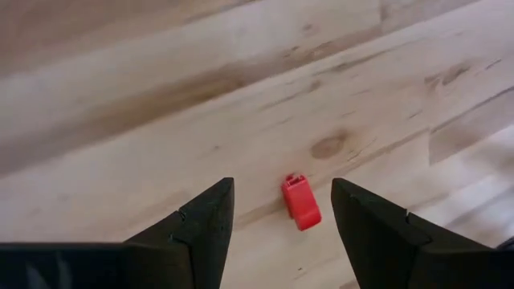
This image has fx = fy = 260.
remaining end effector advance to the stapler - 63 mm
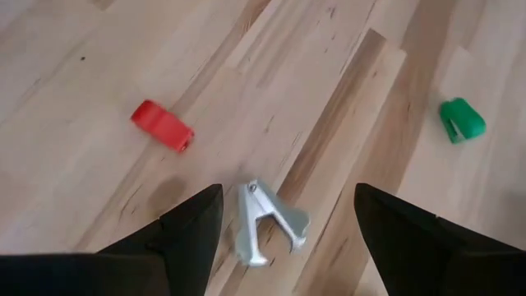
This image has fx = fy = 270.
remaining end effector advance to the silver stapler remover at (256,202) - 57 mm
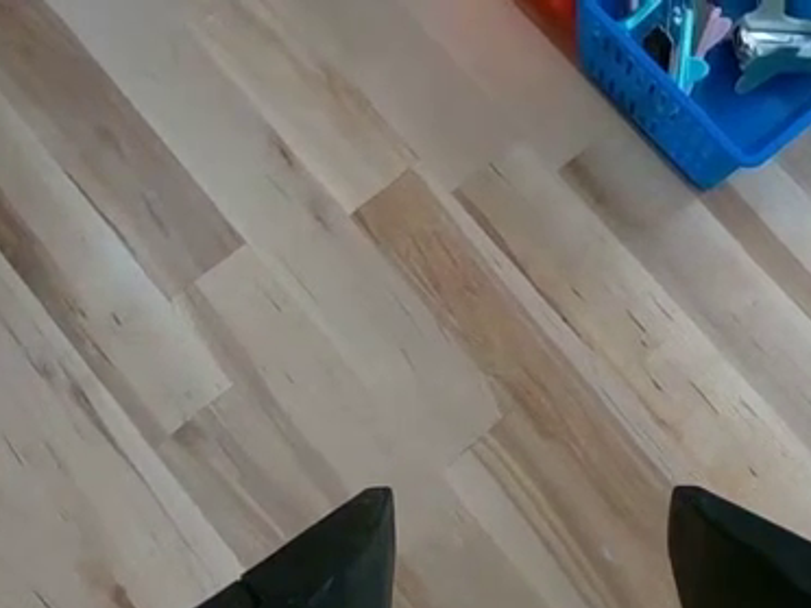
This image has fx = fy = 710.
remaining end effector advance to the blue basket at (757,99) - 279 mm
